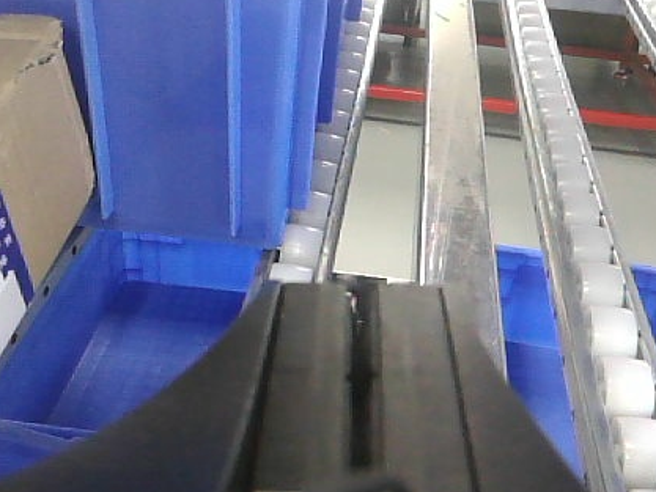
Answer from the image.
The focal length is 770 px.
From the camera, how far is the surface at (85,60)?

33.2 centimeters

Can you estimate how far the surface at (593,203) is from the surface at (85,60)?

32.7 centimeters

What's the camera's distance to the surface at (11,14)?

32.6 centimeters

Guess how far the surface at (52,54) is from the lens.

32.2 centimeters

